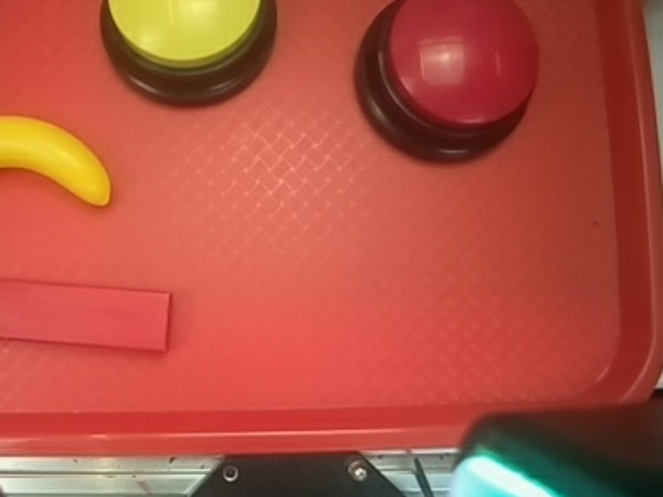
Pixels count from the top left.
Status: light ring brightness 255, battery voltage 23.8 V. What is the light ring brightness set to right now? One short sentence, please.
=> The light ring brightness is set to 255.
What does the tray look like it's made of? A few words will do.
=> Textured molded plastic
how far away is the surface at (x=407, y=135) from the banana located at (x=21, y=154)
I need it in centimeters.
=> 18.1 centimeters
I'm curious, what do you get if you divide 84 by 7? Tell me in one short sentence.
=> 84 divided by 7 is 12.
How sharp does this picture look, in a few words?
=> Slightly soft and grainy
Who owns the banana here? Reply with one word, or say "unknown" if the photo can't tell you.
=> Unknown
